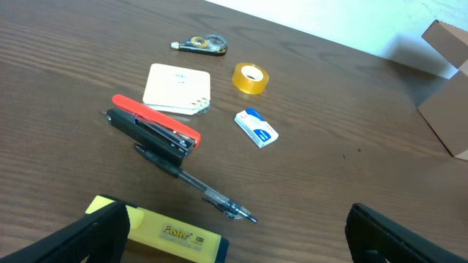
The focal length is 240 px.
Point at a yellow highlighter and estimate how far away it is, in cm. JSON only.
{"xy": [179, 238], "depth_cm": 19.1}
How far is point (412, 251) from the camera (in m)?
0.06
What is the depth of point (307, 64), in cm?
48.5
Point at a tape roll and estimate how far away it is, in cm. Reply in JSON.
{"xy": [251, 77], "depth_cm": 36.2}
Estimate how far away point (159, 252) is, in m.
0.19
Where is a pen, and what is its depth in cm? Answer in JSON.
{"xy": [228, 207], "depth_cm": 22.7}
